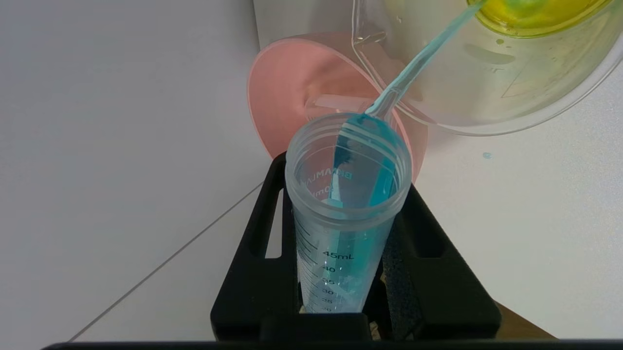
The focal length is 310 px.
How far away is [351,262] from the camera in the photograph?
0.330 ft

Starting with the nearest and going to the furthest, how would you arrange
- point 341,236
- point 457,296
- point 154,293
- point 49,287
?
point 457,296
point 341,236
point 49,287
point 154,293

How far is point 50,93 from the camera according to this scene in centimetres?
20.5

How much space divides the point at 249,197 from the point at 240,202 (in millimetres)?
17

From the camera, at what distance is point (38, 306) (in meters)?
0.27

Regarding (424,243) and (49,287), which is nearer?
(424,243)

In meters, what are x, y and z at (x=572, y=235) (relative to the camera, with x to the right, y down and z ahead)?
(0.196, 0.047, 0.230)

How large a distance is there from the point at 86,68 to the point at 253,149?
20.8cm

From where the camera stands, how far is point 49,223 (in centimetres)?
24.3

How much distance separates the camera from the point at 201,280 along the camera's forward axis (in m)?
0.43

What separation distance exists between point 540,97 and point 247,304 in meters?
0.11

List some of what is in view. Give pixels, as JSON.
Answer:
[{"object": "blue tube", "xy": [348, 204]}]

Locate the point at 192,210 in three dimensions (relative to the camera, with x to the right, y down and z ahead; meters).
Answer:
(-0.133, 0.043, 0.361)

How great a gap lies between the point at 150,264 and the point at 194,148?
0.14 meters

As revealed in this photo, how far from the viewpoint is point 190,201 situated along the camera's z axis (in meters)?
0.35

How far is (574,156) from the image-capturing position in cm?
20.0

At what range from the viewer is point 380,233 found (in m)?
0.09

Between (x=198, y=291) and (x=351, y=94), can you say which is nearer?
(x=351, y=94)
